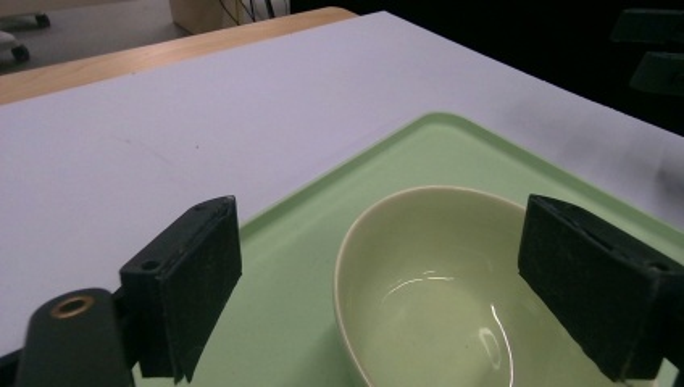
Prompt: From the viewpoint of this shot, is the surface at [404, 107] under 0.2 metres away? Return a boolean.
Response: False

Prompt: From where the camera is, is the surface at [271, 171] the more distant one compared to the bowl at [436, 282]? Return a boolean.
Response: True

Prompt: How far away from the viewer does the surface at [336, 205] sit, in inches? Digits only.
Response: 9.7

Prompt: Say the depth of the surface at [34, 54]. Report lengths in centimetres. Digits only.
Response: 136.3

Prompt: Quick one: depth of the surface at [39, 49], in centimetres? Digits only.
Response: 139.3

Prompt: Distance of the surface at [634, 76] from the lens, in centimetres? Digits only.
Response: 23.8

